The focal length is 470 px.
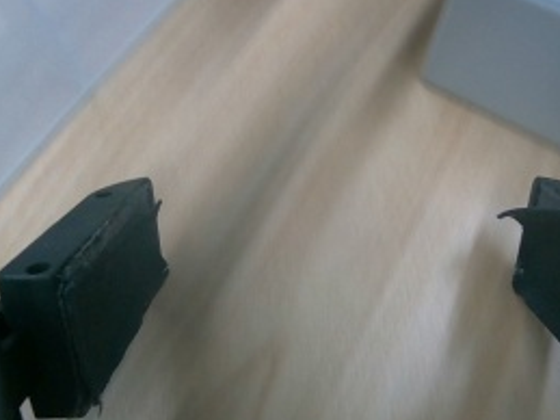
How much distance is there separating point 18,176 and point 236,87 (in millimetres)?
57

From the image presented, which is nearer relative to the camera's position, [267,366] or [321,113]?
[267,366]

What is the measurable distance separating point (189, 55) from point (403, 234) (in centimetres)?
7.3

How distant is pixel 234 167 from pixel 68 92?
49mm

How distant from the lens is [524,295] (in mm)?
94

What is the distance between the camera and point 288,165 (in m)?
0.113

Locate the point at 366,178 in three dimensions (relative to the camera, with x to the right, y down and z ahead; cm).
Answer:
(2.1, -0.7, 11.1)

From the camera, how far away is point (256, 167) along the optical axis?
0.371ft

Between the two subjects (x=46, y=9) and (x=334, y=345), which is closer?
(x=334, y=345)

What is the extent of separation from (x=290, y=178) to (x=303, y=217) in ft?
0.034

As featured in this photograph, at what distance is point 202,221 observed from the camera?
0.109m

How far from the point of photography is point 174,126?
0.389ft

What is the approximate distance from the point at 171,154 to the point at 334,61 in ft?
0.160

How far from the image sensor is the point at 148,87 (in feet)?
0.406

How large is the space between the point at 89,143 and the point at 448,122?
89mm

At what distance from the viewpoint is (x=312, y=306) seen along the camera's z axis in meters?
0.100

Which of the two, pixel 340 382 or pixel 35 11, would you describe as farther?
pixel 35 11

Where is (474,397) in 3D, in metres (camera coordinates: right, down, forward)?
(0.039, 0.038, 0.092)

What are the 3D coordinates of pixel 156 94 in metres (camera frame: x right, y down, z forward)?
(-0.031, -0.030, 0.123)

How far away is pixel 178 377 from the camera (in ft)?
0.315

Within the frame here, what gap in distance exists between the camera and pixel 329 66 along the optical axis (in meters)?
0.124
